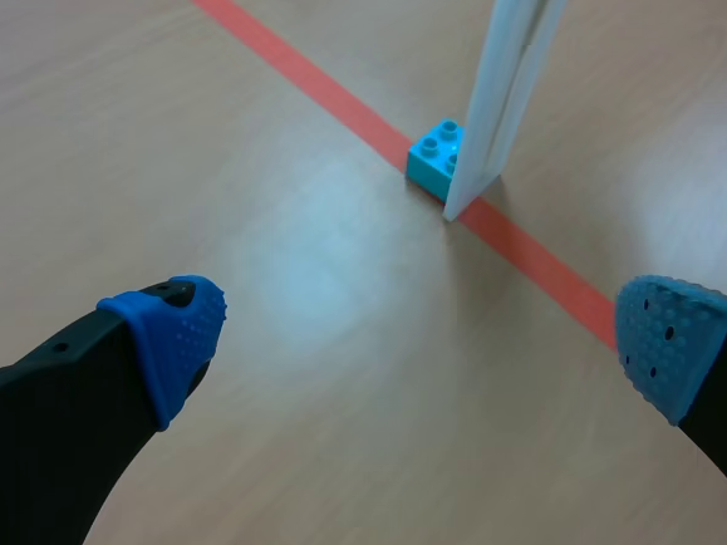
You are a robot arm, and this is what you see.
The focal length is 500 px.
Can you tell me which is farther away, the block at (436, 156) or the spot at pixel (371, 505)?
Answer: block at (436, 156)
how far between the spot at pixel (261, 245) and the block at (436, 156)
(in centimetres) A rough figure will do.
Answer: 10
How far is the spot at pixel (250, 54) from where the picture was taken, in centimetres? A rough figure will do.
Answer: 29
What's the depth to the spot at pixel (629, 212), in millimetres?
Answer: 251
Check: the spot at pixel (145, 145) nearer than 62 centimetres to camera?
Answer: Yes.
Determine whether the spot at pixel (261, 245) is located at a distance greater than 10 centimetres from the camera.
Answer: Yes.
